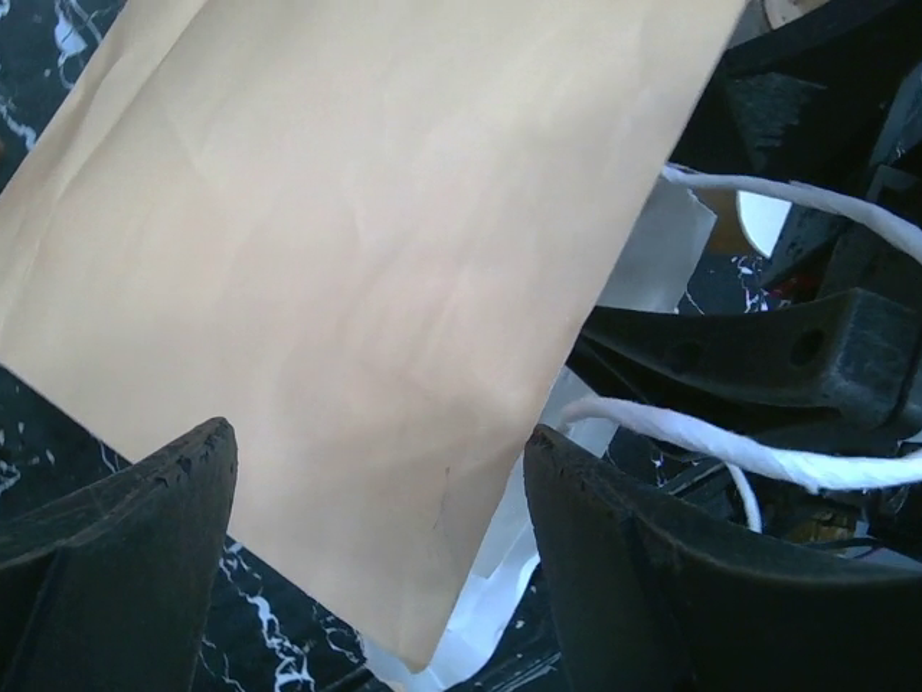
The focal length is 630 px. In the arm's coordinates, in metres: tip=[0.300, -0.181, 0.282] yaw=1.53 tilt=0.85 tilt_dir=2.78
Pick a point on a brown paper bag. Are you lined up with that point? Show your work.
Brown paper bag: pixel (298, 241)
Where the gripper would land if lowered vertically: (335, 400)
Offset right in the picture ≈ -0.006 m
Offset up in the picture ≈ 0.049 m
Picture right, in the arm's axes = (cos(yaw), sin(yaw)) = (cos(1.53), sin(1.53)) = (0.041, 0.999)
Picture up, in the arm's axes = (-sin(yaw), cos(yaw)) = (-0.999, 0.041)
Move = offset right × picture right + offset up × picture up = -0.006 × (0.041, 0.999) + 0.049 × (-0.999, 0.041) = (-0.049, -0.004) m
Target = tip + move = (0.300, -0.181) + (-0.049, -0.004) = (0.251, -0.185) m
Length of the move = √((-0.049)² + (-0.004)²) = 0.049 m
Lined up (within 0.02 m)? 0.049 ≥ 0.02, so no
